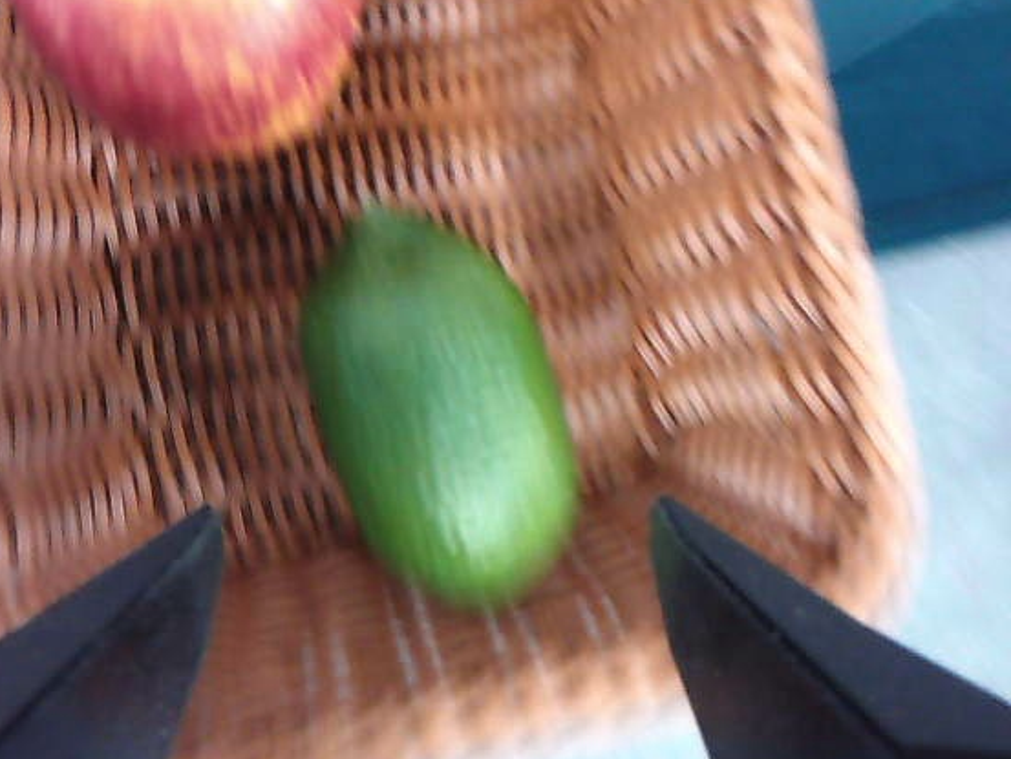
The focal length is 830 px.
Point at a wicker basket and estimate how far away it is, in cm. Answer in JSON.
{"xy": [702, 255], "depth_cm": 19.6}
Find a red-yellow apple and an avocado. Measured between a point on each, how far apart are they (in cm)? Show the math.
Red-yellow apple: at (180, 8), depth ≈ 15.1 cm
Avocado: at (437, 406), depth ≈ 16.4 cm
Difference in the image plane ≈ 8.7 cm
Depth difference = 16.4 − 15.1 = 1.3 cm
Total distance = √(difference in the image plane² + depth difference²) = √(8.7² + 1.3²) = 8.8 cm
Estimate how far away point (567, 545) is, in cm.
20.4
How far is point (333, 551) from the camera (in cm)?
21.0
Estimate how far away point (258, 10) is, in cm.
15.5
